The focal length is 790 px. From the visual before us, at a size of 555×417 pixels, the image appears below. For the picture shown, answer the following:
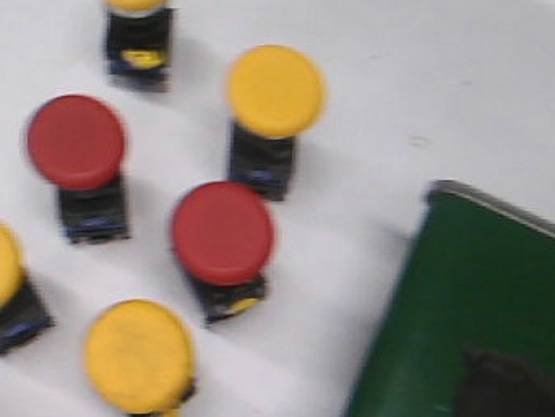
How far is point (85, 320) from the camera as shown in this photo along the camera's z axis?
337mm

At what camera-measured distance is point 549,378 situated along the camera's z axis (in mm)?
93

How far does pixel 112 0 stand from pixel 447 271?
163 mm

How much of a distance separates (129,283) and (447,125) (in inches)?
6.57

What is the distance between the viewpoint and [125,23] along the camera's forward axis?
13.00 inches

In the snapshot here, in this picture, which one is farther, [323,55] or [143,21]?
[323,55]

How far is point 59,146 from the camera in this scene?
28.3cm

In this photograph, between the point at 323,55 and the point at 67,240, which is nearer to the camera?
the point at 67,240

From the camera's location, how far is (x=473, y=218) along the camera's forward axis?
297mm

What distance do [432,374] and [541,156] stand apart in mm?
154

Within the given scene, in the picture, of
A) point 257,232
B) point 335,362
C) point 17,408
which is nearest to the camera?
point 257,232

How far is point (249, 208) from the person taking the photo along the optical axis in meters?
0.284

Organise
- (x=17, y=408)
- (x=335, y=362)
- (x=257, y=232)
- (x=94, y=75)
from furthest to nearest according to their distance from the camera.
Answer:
1. (x=94, y=75)
2. (x=335, y=362)
3. (x=17, y=408)
4. (x=257, y=232)

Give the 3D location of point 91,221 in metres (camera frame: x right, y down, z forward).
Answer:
(-0.076, 0.005, 0.322)

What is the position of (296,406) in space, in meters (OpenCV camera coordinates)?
(0.008, 0.083, 0.335)

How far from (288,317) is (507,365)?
25.0cm

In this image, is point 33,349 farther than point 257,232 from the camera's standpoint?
Yes

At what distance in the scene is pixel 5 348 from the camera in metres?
0.316

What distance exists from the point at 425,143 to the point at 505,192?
4.2 cm

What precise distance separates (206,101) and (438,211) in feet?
0.435

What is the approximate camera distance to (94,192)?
30.4 centimetres

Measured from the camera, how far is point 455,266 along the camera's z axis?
290 mm

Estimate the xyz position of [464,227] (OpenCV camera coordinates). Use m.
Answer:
(0.067, 0.007, 0.295)
